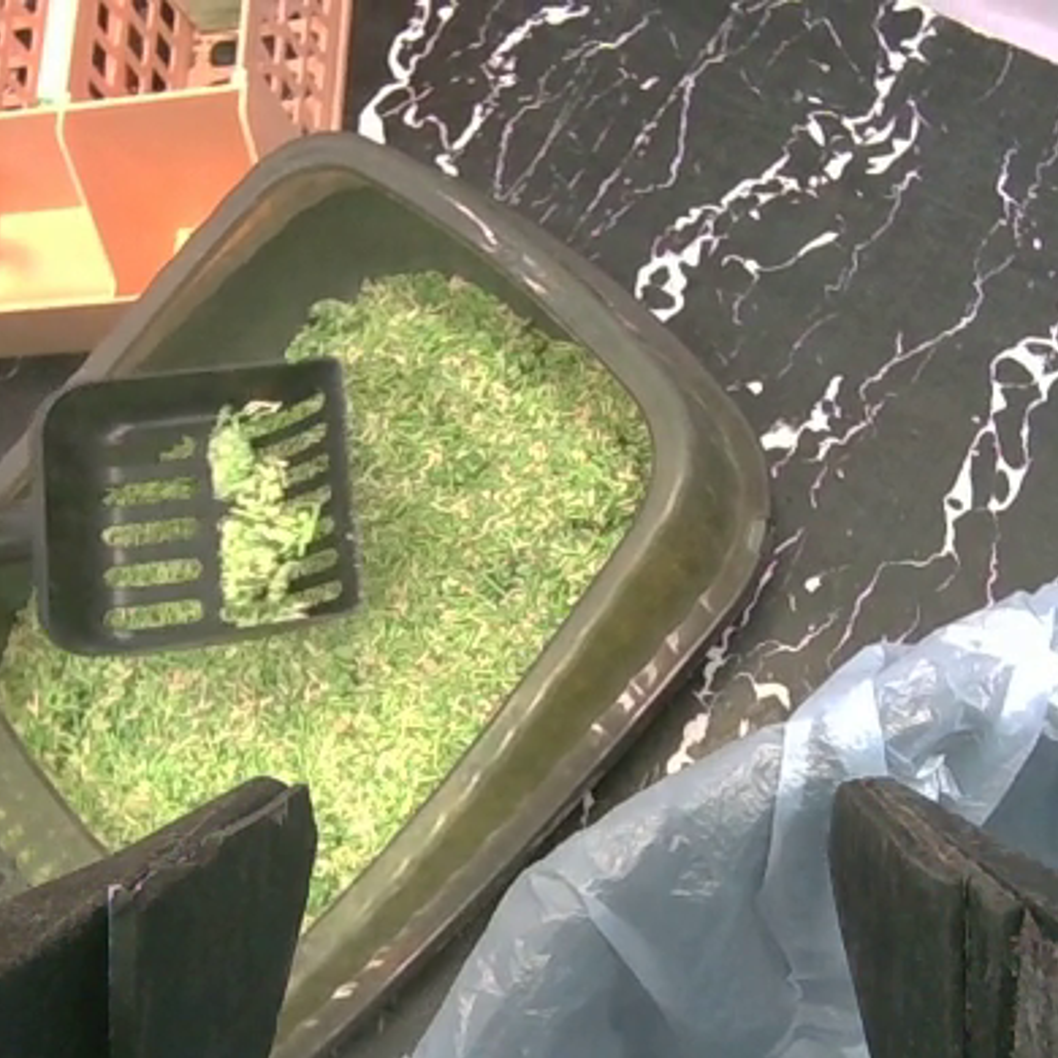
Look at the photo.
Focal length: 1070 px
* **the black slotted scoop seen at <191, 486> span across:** 105mm
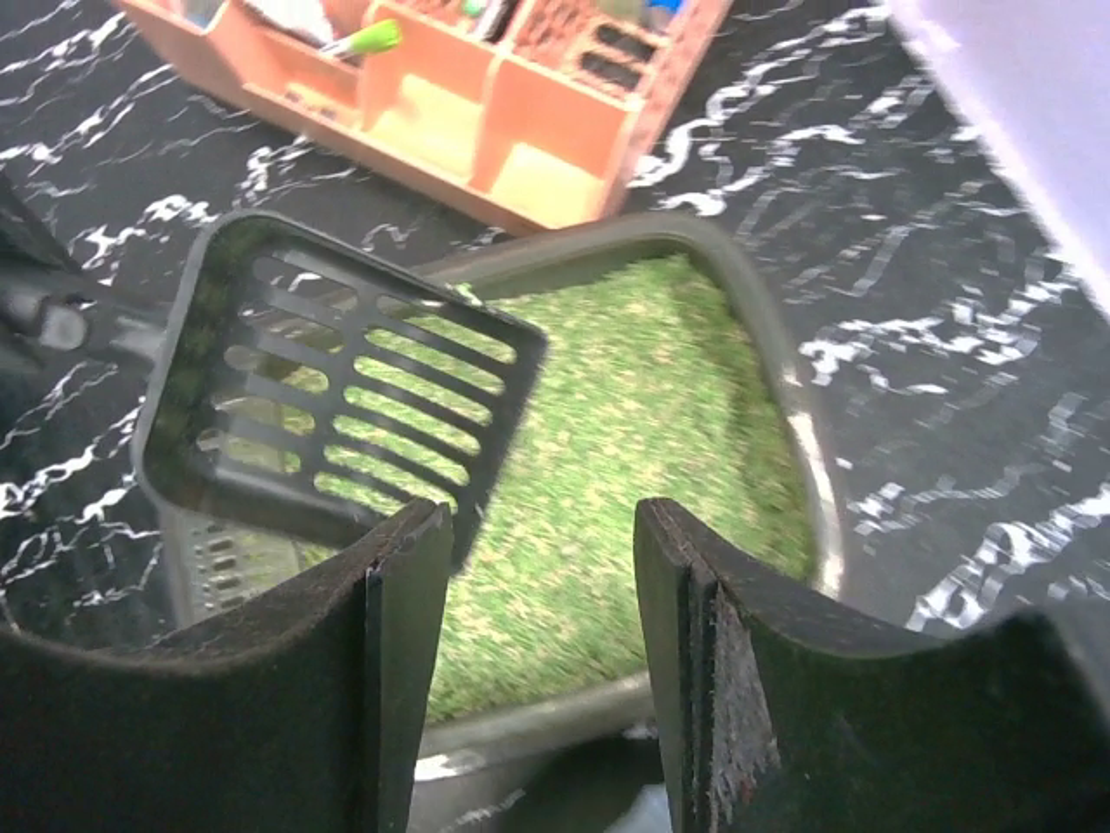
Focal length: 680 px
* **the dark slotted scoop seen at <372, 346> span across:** 112mm
